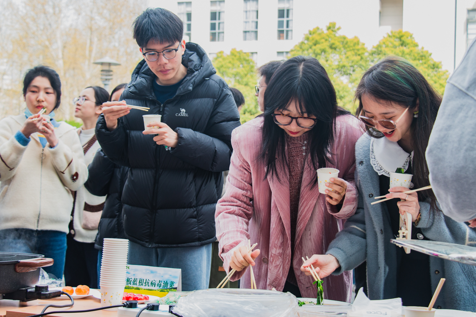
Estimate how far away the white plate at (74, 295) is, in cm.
160.1
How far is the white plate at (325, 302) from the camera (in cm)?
135.6
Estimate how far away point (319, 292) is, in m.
1.302
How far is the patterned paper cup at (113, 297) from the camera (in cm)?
140.5
